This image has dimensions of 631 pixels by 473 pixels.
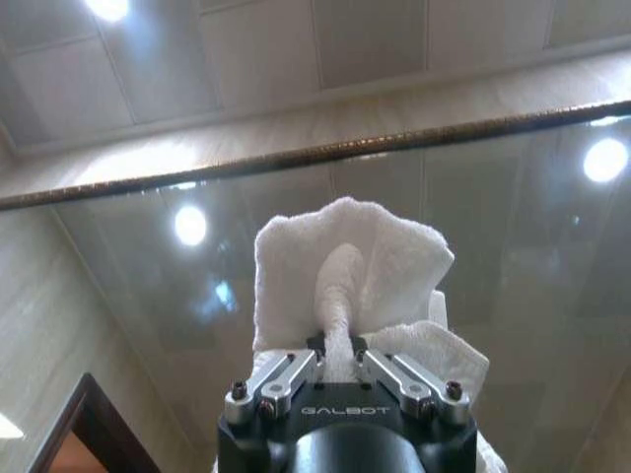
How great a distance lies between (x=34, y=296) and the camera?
3.346 ft

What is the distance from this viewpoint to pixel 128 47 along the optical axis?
86.3 cm

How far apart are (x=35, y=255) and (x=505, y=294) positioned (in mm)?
1597

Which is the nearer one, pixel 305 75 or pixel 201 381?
pixel 305 75

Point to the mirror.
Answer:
(513,237)

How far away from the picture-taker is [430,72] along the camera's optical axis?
2.815 feet

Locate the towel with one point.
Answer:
(344, 271)

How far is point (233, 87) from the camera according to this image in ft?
2.930

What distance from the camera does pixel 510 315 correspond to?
116.9 cm

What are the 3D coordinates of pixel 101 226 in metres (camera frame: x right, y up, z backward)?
(-0.746, 0.035, -1.082)

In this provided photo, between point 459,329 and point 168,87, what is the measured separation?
1.171 metres

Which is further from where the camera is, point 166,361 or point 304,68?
point 166,361

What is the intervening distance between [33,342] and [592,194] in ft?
5.803

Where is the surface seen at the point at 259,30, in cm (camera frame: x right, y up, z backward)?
(-15.5, 41.1, -83.1)

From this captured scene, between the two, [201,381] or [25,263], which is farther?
[201,381]

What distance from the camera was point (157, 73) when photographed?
88.8 cm

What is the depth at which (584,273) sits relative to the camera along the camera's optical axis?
1077 mm

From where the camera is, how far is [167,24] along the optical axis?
0.834 m

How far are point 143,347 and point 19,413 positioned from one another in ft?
1.371
